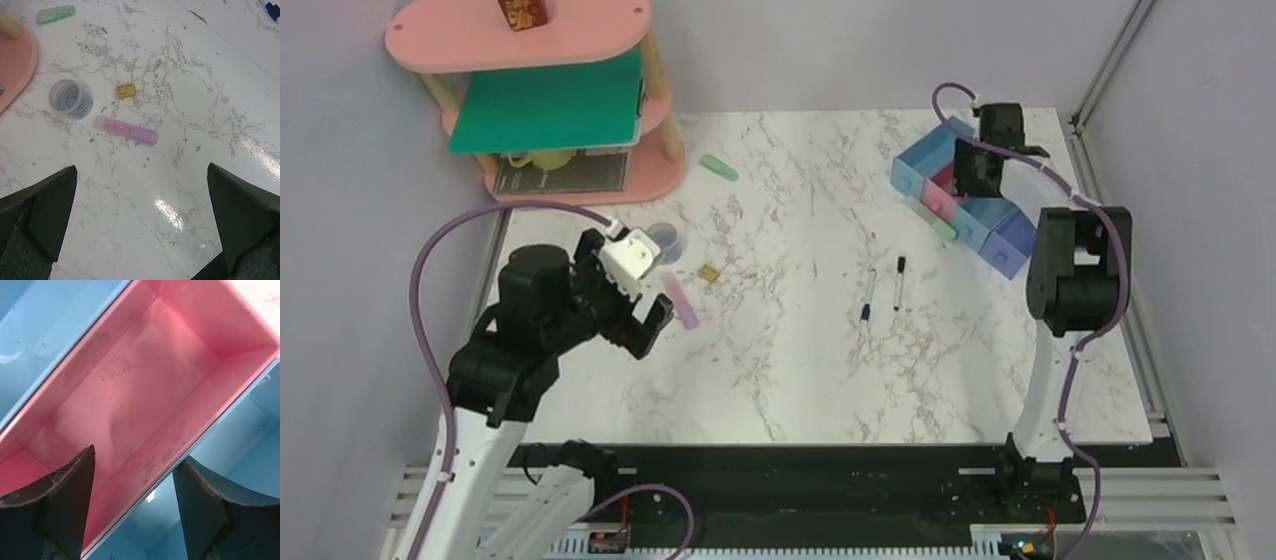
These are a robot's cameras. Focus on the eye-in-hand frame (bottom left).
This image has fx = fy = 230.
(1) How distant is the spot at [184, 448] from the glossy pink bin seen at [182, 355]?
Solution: About 3.3 inches
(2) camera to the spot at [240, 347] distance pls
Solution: About 5.3 inches
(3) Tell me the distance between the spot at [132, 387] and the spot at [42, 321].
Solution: About 3.2 inches
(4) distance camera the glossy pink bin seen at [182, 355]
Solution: About 6.6 inches
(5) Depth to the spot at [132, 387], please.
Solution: About 6.7 inches
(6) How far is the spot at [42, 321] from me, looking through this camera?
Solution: About 6.5 inches
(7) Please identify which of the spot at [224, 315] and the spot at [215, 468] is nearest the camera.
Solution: The spot at [224, 315]
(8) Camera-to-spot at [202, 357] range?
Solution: About 6.6 inches
